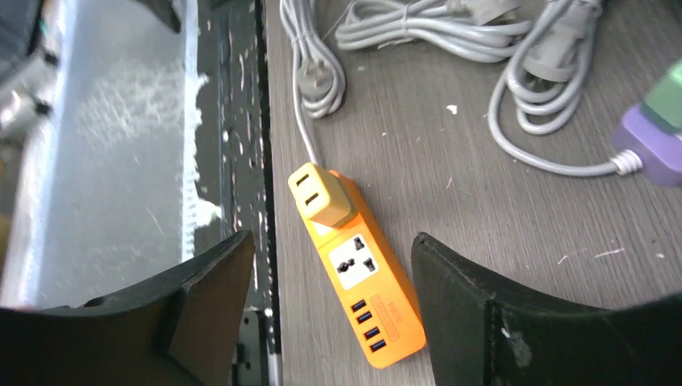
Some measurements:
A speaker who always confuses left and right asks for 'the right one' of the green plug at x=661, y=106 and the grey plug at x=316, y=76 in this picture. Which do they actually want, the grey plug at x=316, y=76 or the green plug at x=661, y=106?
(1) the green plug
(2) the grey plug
2
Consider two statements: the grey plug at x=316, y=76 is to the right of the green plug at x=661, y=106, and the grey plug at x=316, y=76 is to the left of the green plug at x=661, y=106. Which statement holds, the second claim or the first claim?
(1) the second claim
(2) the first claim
1
